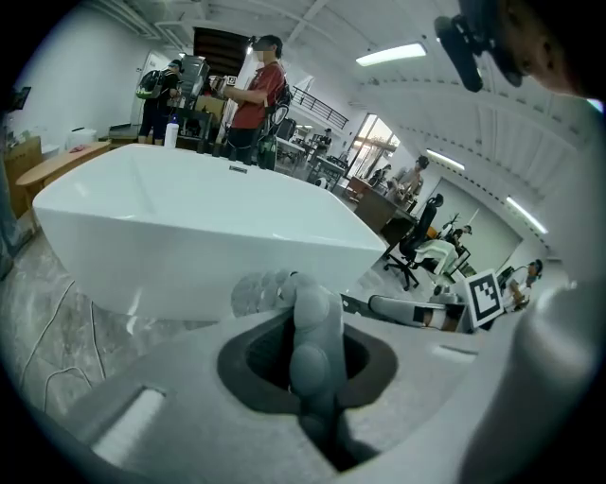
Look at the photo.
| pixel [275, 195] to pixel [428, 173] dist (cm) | 601.1 |
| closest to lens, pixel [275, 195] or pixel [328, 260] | pixel [328, 260] |
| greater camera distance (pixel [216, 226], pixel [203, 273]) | pixel [203, 273] |
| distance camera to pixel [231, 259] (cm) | 35.3 |
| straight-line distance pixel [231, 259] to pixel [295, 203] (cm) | 75.5 |
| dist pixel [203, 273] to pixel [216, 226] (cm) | 16.4 |
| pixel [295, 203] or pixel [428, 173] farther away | pixel [428, 173] |
